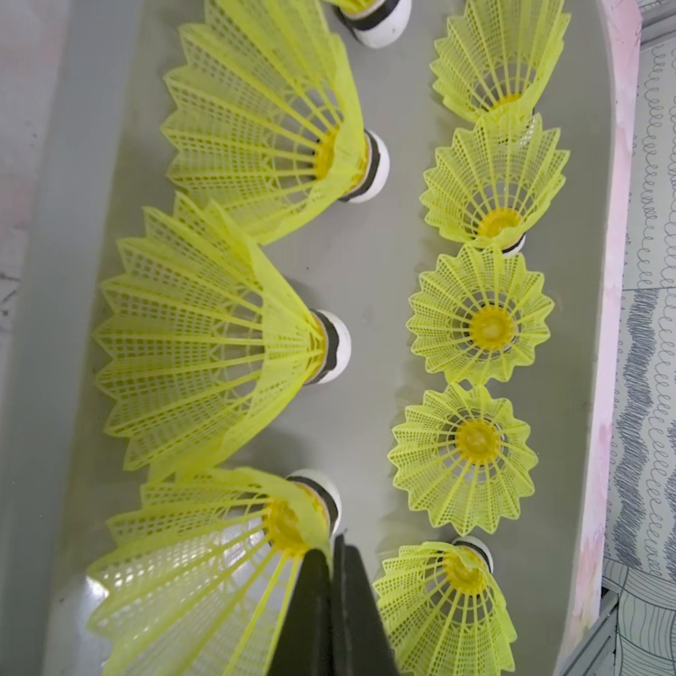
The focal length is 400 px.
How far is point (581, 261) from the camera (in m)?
0.23
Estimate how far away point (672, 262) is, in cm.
52.5
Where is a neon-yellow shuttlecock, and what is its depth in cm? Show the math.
Pixel: (501, 48)
Endpoints: (433, 61), (556, 61)
Span in the image = 556 - 433 = 123 px
True span ≈ 5.8 cm
Depth = focal length × true span / span in the image = 400 × 5.8 / 123 = 18.9 cm
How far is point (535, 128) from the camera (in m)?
0.19
